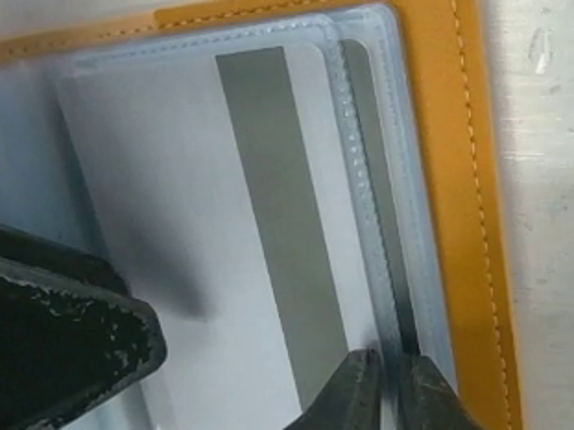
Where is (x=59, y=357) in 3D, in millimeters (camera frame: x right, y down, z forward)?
(-37, 24, 138)

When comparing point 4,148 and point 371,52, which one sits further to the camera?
point 4,148

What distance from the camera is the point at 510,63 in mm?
134

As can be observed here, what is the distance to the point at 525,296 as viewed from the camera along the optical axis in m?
0.145

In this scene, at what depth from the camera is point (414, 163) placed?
0.462ft

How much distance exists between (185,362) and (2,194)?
0.050 metres

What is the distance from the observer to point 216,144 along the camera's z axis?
0.151m

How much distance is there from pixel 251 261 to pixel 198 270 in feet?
0.039

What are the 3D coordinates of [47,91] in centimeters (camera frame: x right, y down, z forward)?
(-4.5, -2.3, 16.4)

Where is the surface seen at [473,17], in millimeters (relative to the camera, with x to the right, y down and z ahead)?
(31, -33, 134)

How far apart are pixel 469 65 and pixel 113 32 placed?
0.068m

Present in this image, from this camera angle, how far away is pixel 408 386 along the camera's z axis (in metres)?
0.132

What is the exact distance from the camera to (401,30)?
0.138m

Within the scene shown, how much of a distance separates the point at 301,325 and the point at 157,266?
31 millimetres

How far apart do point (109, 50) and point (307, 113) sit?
0.040 m

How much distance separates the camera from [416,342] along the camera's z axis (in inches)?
5.90

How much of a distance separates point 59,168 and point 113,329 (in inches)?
1.55

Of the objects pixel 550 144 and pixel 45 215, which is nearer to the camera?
pixel 550 144

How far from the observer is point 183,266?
0.162 m

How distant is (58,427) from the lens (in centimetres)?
14.1

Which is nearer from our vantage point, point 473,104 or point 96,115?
point 473,104
